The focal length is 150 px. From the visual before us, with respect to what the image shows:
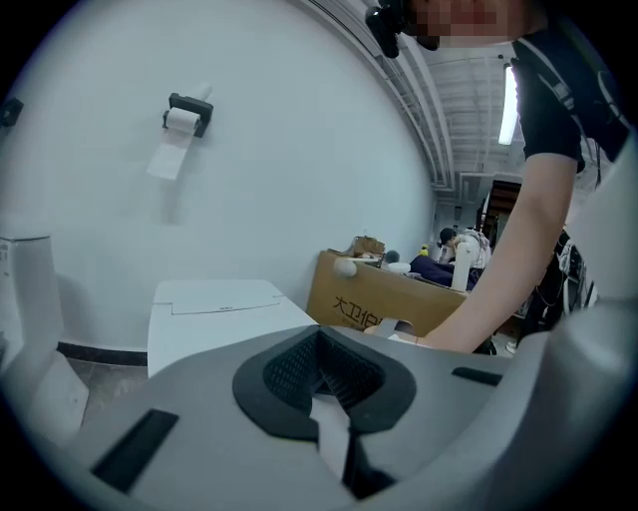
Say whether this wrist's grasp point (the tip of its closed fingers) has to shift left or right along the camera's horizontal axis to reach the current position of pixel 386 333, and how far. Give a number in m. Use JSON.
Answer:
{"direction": "right", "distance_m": 0.067}

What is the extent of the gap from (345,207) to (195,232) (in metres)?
0.836

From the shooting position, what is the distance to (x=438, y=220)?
355.5 cm

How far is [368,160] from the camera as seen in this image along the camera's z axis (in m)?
1.034

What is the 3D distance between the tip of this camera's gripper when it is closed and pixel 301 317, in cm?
32.9

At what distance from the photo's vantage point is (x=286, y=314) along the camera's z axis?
1.311 feet

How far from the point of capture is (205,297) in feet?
1.116

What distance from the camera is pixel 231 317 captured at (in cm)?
30.9

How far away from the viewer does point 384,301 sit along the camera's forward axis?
558mm

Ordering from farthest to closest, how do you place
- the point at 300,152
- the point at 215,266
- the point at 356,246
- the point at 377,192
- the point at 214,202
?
the point at 377,192 > the point at 356,246 > the point at 300,152 > the point at 215,266 > the point at 214,202

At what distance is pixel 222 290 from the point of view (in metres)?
0.407

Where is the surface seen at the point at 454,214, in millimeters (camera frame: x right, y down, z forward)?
(3719, -1103, 3267)

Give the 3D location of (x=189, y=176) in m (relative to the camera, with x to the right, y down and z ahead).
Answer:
(-0.459, -0.275, 0.396)

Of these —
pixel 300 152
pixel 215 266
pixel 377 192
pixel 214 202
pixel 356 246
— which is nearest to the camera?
pixel 214 202

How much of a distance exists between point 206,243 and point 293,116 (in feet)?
2.319

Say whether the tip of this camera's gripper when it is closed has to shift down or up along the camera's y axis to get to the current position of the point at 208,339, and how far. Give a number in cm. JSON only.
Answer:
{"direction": "down", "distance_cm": 10.9}

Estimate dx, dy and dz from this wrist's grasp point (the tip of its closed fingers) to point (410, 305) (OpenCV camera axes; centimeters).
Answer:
(32.3, 13.7, 37.5)

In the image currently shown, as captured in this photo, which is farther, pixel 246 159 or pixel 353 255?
pixel 353 255

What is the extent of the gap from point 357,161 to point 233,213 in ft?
2.904

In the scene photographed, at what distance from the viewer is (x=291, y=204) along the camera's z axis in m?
0.700

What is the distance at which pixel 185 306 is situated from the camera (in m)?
0.275

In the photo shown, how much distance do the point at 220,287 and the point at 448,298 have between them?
0.739m

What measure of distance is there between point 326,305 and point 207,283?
57.4 centimetres

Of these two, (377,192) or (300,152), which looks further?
(377,192)

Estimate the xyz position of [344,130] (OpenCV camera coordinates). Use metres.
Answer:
(0.160, -0.803, 0.806)

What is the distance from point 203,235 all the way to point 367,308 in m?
0.720

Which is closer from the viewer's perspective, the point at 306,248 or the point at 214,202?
the point at 214,202
